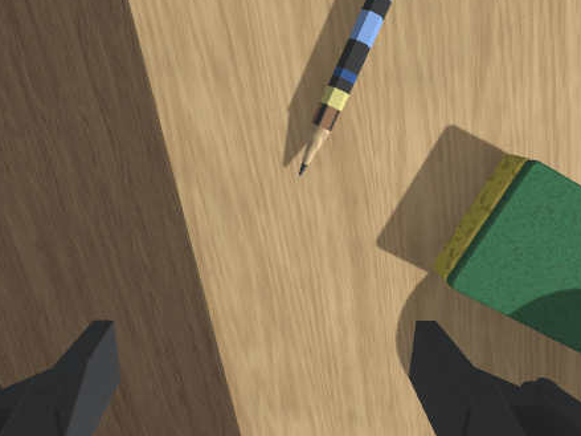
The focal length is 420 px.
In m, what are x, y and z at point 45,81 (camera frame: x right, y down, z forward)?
(-0.611, -0.340, 1.040)

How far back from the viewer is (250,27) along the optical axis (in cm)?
18.9

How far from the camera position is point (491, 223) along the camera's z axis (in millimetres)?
197

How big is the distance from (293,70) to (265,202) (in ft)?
0.209

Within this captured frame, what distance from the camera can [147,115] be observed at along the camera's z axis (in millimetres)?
1079

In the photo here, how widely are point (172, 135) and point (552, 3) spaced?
0.604 ft

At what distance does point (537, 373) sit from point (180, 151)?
0.236 meters

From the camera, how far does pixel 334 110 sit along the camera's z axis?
19.2 centimetres

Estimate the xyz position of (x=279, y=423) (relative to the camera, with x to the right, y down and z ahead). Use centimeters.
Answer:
(-0.6, 12.0, 25.0)

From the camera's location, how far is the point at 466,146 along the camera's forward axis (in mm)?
211

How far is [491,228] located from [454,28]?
0.305 feet

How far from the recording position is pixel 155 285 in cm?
121.1

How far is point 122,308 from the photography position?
4.018ft

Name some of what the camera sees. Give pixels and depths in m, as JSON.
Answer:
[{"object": "pencil", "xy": [351, 61], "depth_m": 0.186}, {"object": "sponge", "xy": [540, 256], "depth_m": 0.203}]

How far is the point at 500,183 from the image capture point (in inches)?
8.02
